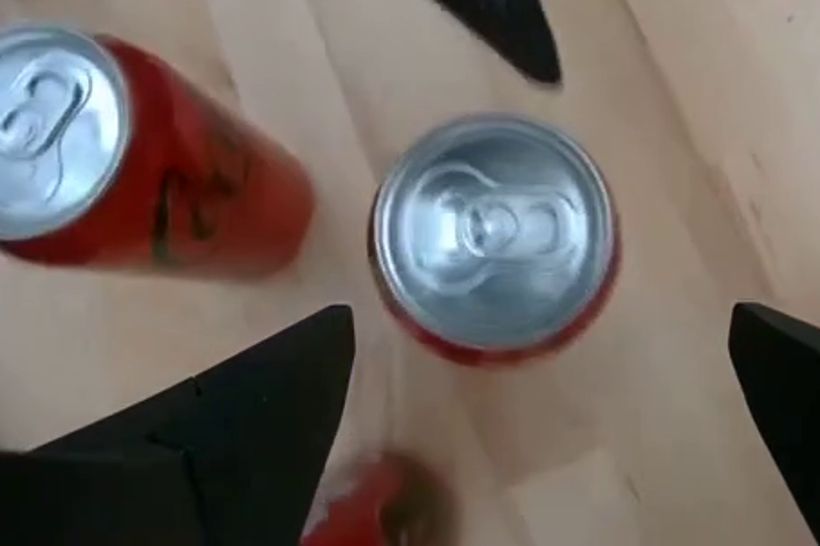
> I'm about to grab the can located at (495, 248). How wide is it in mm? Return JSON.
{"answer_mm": 56}
